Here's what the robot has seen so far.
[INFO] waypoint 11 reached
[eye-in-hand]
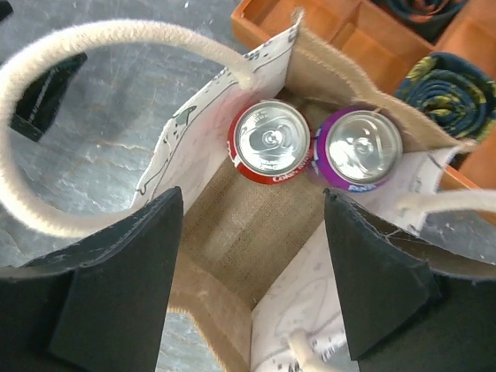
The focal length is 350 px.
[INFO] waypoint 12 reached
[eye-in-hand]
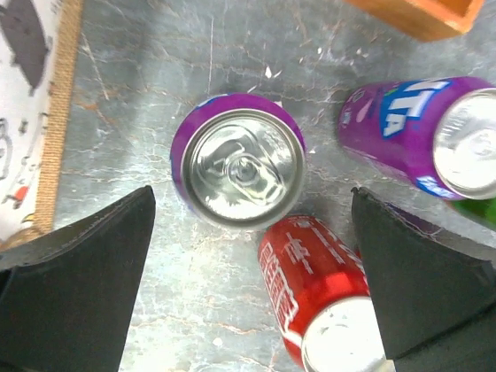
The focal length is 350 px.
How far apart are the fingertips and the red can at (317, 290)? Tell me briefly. About 0.067 m.
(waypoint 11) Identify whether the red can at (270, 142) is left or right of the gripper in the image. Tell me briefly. From what I can see, right.
